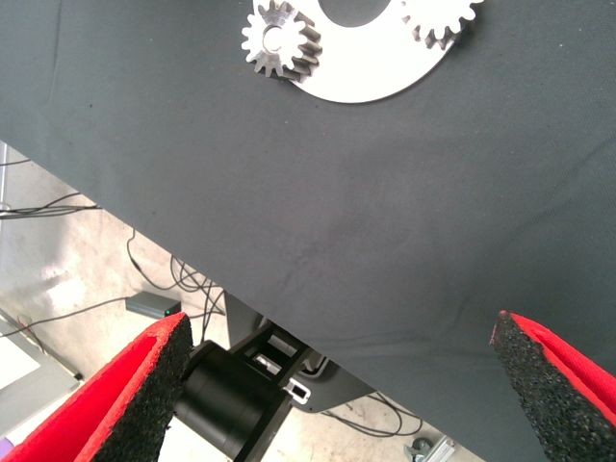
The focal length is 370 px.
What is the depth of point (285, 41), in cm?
21.7
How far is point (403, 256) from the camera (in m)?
0.251
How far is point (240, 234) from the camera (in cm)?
29.3
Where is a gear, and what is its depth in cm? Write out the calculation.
Position in the image: (281, 42)
Opposite edges: (243, 34), (317, 44)
Span in the image = √((317 - 243)² + (44 - 34)²) = 75 px
True span ≈ 4.5 cm
Depth = focal length × true span / span in the image = 370 × 4.5 / 75 = 22.2 cm
